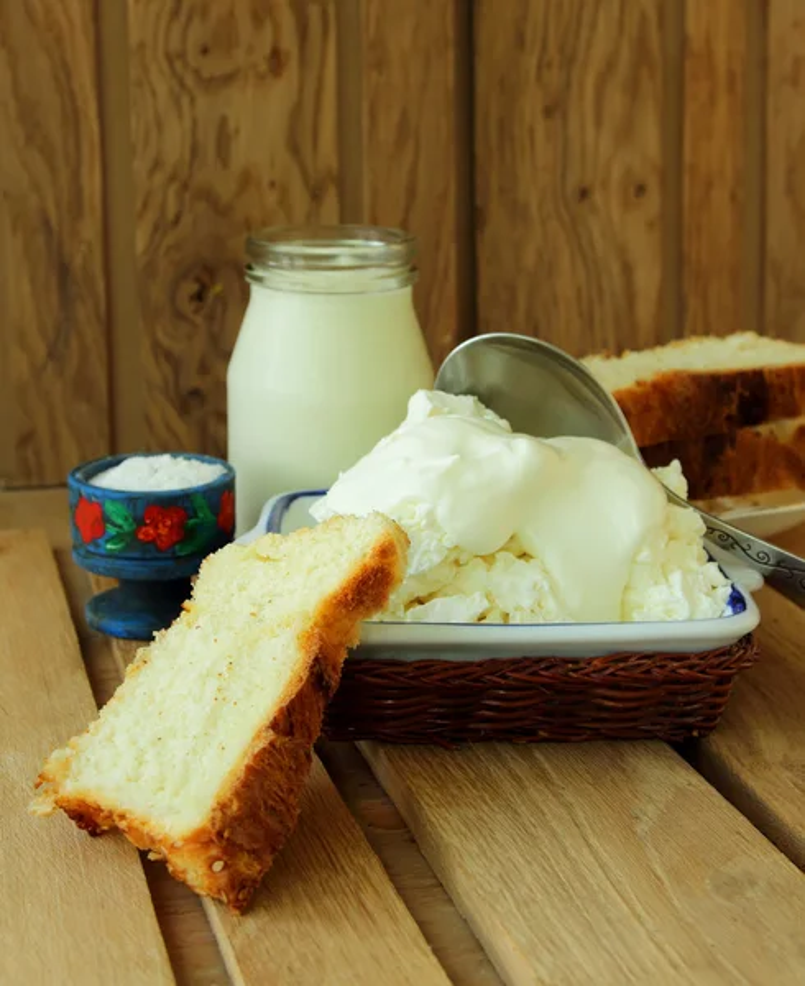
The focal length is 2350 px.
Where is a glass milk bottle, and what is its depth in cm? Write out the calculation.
Location: (319, 357)
Endpoints: (240, 531), (362, 229)
Apparent size = sqrt((362 - 240)^2 + (531 - 229)^2) = 326 px
Physical size: about 14.2 cm
Depth = focal length * physical size / apparent size = 2350 * 14.2 / 326 = 102.4 cm
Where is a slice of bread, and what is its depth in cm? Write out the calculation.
Location: (230, 705)
Endpoints: (135, 843), (375, 515)
Apparent size = sqrt((375 - 135)^2 + (843 - 515)^2) = 406 px
Physical size: about 13.5 cm
Depth = focal length * physical size / apparent size = 2350 * 13.5 / 406 = 78.1 cm
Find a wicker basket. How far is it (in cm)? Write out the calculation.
Location: (536, 697)
Endpoints: (329, 707), (730, 687)
Apparent size = sqrt((730 - 329)^2 + (707 - 687)^2) = 401 px
Physical size: about 14.2 cm
Depth = focal length * physical size / apparent size = 2350 * 14.2 / 401 = 83.2 cm
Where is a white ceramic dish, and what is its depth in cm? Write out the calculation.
Location: (524, 633)
Endpoints: (239, 539), (731, 643)
Apparent size = sqrt((731 - 239)^2 + (643 - 539)^2) = 503 px
Physical size: about 17.5 cm
Depth = focal length * physical size / apparent size = 2350 * 17.5 / 503 = 81.8 cm
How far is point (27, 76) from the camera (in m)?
1.154
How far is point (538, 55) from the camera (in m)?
1.206
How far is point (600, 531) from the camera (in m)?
0.845
